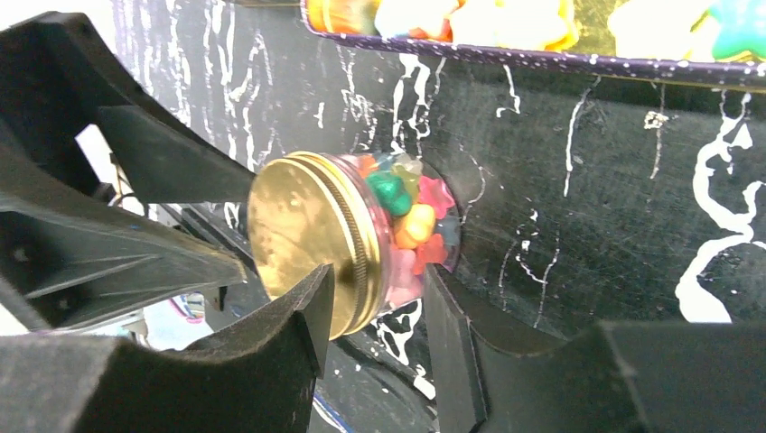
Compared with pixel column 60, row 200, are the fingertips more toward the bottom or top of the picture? The fingertips are nearer the bottom of the picture than pixel column 60, row 200.
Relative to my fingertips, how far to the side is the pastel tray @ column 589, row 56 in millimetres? 50mm to the right to line up with the pastel tray @ column 589, row 56.
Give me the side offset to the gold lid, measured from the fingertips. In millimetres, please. Estimate: 28mm to the left.
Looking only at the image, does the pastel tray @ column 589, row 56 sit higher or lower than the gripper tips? The pastel tray @ column 589, row 56 is higher in the image.
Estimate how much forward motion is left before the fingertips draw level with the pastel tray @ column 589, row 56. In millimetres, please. It's 5mm.
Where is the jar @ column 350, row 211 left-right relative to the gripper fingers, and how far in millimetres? It comes to 11mm to the left.
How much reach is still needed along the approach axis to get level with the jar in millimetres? Roughly 18mm ahead of the tips.
